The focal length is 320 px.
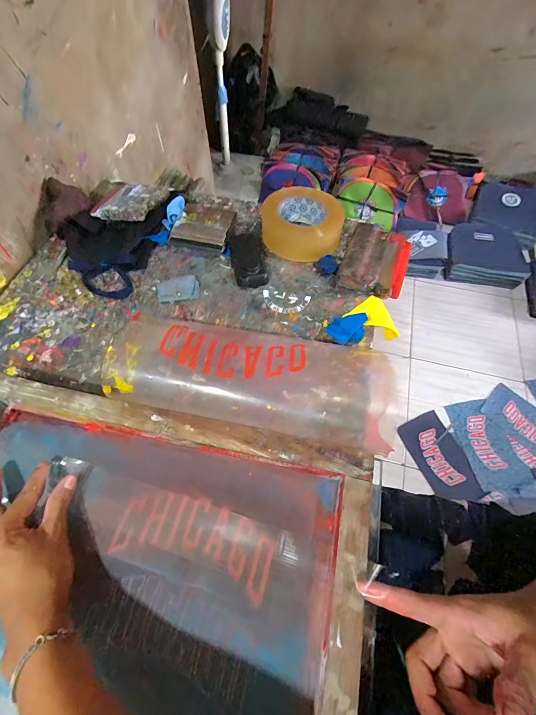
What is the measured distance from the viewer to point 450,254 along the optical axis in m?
1.471

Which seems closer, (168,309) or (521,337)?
(168,309)

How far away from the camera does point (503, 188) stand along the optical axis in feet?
5.956

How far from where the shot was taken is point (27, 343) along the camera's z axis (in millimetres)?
456

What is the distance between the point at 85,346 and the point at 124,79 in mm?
607

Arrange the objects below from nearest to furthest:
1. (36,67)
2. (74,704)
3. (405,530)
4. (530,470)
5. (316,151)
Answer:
(74,704)
(405,530)
(36,67)
(530,470)
(316,151)

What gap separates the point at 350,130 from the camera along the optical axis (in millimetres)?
1610

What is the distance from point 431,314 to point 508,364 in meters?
0.344

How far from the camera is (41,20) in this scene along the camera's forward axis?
0.464 metres

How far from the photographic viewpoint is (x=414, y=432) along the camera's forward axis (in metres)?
1.099

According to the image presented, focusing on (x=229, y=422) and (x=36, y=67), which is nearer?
(x=229, y=422)

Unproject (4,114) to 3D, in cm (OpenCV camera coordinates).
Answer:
(-36.7, -33.9, 45.2)

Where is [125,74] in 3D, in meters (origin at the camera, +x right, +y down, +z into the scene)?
(-0.297, -0.590, 0.675)

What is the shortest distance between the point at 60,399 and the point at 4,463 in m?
0.096

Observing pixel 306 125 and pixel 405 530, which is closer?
pixel 405 530

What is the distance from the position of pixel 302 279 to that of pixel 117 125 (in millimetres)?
536

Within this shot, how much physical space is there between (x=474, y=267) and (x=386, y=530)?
1.469 meters

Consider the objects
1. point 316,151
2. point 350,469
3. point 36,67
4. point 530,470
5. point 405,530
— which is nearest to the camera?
point 350,469

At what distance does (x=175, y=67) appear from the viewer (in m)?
0.828

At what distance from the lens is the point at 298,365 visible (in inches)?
14.25

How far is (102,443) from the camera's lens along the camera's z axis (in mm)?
379

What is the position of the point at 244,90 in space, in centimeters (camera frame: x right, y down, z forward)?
(-11.6, -130.2, 158.0)

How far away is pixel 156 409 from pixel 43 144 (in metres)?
0.488
